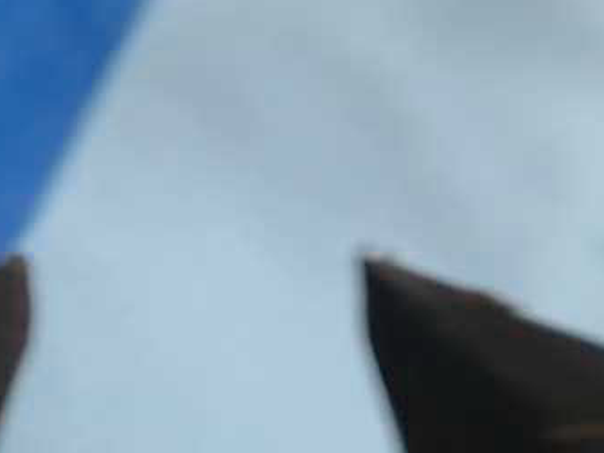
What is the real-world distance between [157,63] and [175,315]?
0.273ft

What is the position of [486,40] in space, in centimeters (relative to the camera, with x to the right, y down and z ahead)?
(5.4, -5.5, 34.7)

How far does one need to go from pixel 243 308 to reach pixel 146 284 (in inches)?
1.04

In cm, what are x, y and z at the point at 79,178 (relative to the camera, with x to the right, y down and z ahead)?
(-6.1, -1.3, 31.4)

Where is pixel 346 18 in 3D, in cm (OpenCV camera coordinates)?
(1.3, -6.3, 34.9)

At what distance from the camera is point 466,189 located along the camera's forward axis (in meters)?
0.320

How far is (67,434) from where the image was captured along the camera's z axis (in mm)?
275

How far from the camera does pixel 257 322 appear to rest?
296 mm

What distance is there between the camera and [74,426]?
276 mm

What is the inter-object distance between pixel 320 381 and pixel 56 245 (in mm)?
79

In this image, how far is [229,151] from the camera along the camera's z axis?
0.322m

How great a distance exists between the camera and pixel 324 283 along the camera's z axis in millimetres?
303

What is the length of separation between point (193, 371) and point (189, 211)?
0.047 metres

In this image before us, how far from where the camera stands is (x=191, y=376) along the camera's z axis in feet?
0.940

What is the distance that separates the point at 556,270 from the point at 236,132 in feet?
0.312

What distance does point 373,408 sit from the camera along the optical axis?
286mm

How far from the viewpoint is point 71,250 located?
30.2 centimetres

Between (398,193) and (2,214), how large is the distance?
108 mm
